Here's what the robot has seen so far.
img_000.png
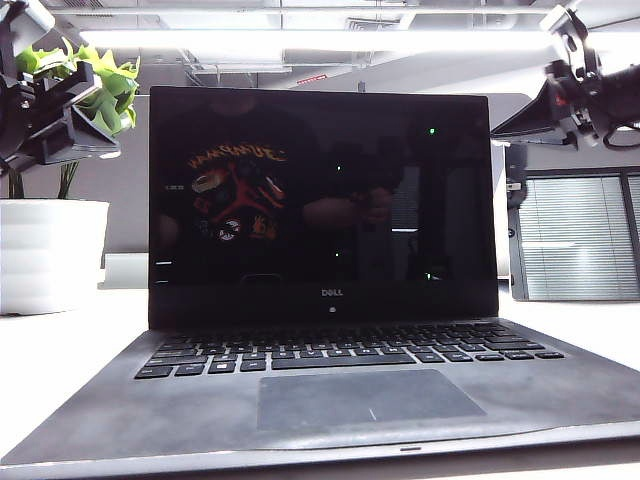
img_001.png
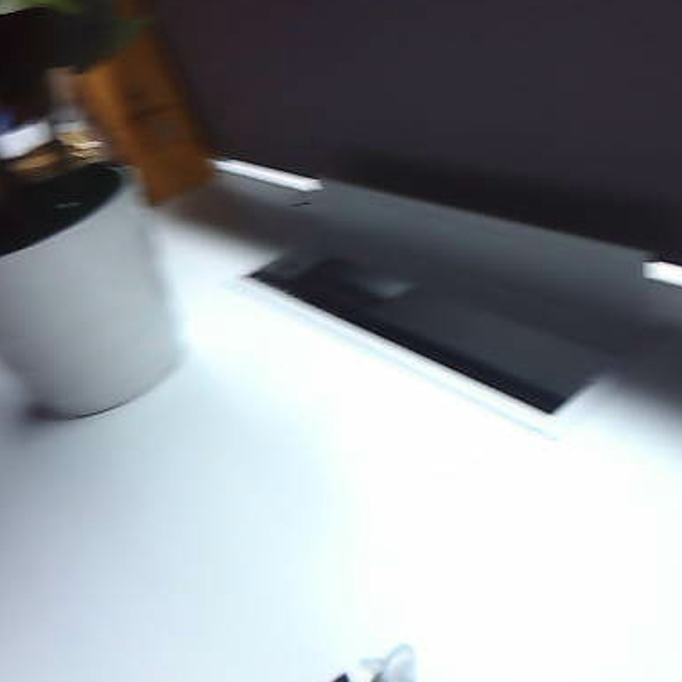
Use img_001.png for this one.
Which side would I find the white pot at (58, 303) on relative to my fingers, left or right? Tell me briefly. Left, as far as I can tell.
